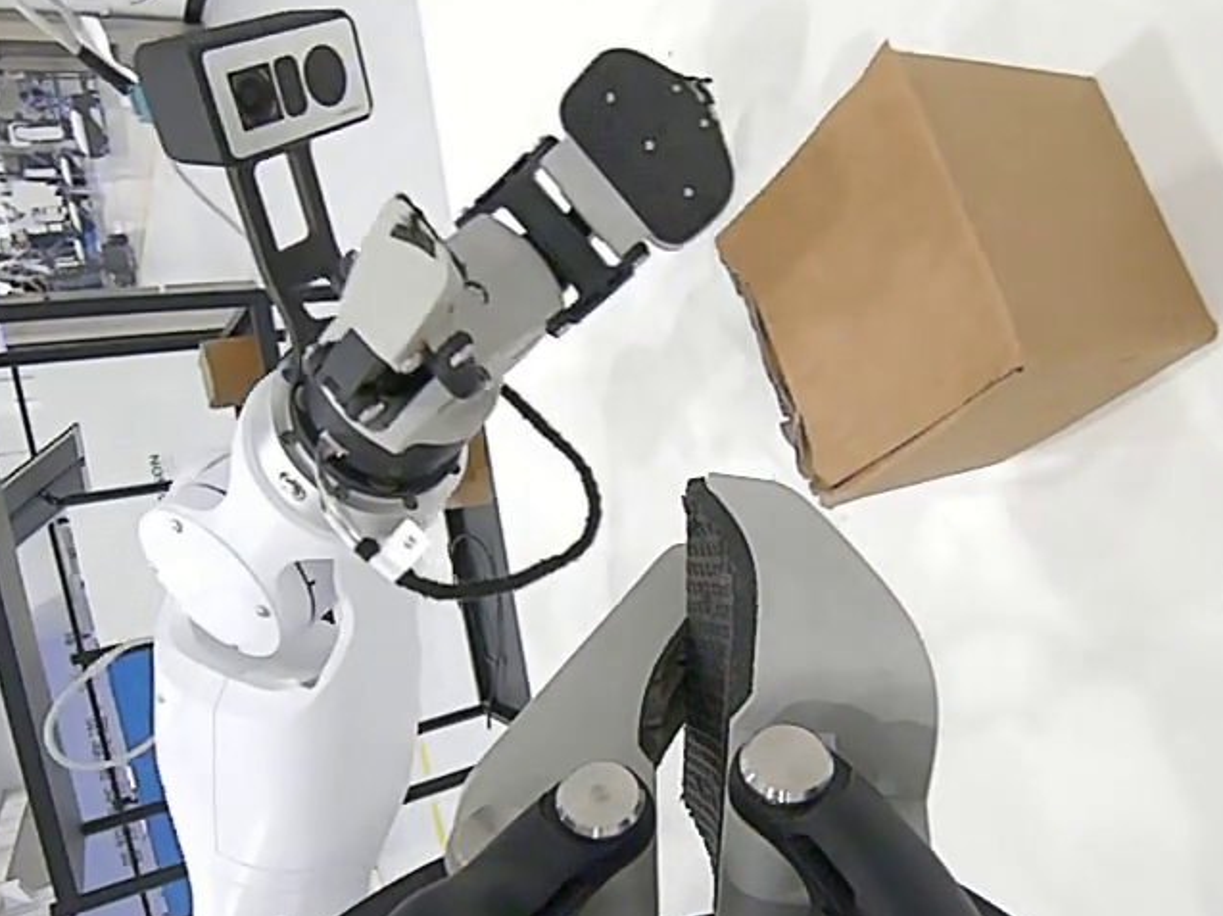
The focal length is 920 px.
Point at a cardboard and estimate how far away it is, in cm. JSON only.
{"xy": [968, 265], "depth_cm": 19.6}
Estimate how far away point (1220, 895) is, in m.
0.26
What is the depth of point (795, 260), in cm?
24.1
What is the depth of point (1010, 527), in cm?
30.0
